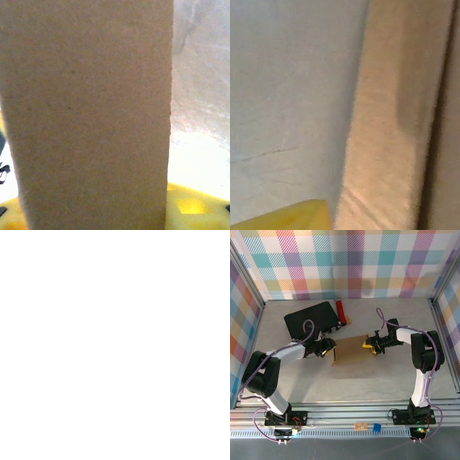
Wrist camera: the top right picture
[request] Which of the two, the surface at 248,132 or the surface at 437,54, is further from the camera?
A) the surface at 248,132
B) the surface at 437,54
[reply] A
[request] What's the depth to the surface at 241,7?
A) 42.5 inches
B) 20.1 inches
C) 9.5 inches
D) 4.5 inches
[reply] D
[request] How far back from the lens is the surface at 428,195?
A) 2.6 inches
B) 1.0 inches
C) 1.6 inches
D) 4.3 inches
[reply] D
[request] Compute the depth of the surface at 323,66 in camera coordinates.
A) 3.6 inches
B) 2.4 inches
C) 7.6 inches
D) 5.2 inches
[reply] D
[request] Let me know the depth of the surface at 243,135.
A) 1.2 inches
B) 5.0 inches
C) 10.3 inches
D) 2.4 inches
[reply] B
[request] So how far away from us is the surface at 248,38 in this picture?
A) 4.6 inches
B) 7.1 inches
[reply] A
